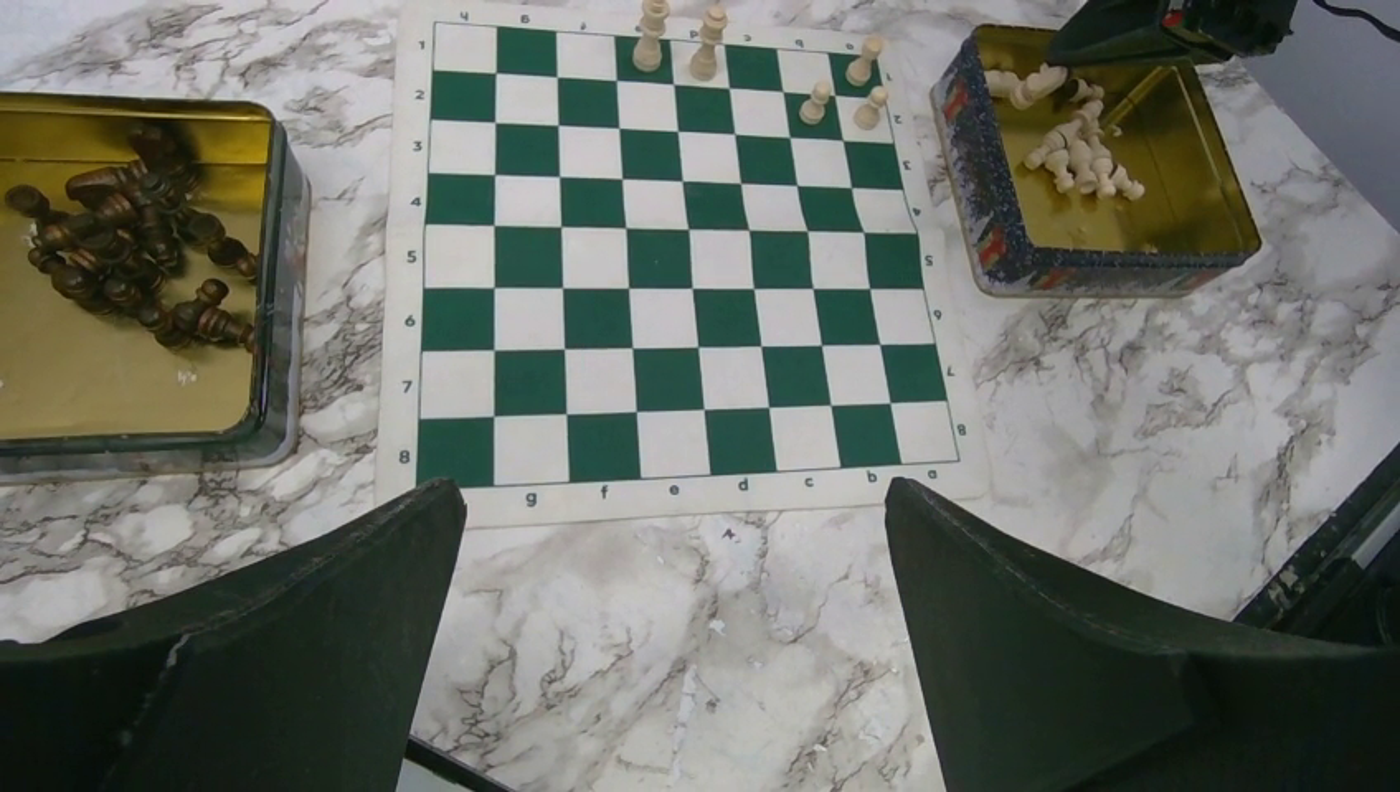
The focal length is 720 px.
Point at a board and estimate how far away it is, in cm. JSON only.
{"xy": [672, 334], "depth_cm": 40.5}
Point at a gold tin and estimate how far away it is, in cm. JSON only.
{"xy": [119, 405], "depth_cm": 33.5}
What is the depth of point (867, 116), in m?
0.48
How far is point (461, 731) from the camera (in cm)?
32.3
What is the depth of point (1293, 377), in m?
0.49
